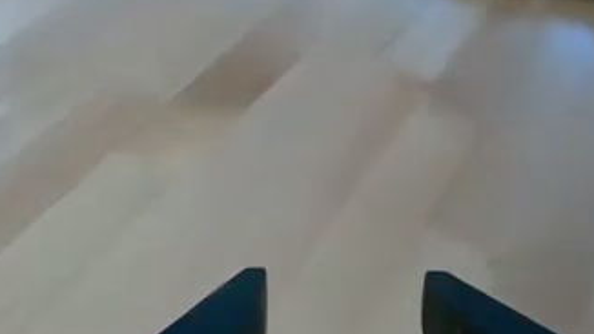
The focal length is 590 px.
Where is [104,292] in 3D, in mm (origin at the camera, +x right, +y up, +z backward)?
(-100, -66, -302)

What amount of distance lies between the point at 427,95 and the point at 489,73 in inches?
2.26

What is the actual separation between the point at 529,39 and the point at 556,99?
0.069 m

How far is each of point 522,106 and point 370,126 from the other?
0.112 m

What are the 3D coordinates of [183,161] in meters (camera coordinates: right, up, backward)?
(-0.071, 0.003, -0.365)

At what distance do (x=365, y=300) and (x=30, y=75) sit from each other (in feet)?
0.914

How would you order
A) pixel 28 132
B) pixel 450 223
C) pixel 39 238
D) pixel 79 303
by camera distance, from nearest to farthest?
pixel 79 303, pixel 39 238, pixel 450 223, pixel 28 132

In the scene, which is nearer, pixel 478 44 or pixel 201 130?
pixel 201 130

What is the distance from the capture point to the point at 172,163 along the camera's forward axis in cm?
36.4

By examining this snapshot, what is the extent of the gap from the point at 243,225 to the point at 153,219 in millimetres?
51

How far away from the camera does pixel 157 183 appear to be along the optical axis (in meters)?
0.353

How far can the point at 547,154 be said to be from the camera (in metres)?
0.389

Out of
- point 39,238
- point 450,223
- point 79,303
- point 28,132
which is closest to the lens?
point 79,303

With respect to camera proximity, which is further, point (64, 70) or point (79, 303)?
point (64, 70)

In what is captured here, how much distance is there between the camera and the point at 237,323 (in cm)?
8.0

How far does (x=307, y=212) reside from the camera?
0.345 m

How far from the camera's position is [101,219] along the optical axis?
33.3cm

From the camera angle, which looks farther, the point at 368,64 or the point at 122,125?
the point at 368,64

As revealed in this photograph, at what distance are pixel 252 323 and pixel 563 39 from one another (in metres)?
0.462

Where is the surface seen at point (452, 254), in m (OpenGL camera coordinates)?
(0.087, -0.049, -0.331)

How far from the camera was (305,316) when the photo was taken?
0.300m

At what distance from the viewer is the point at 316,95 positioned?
0.413m

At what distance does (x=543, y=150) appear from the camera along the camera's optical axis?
1.279 feet
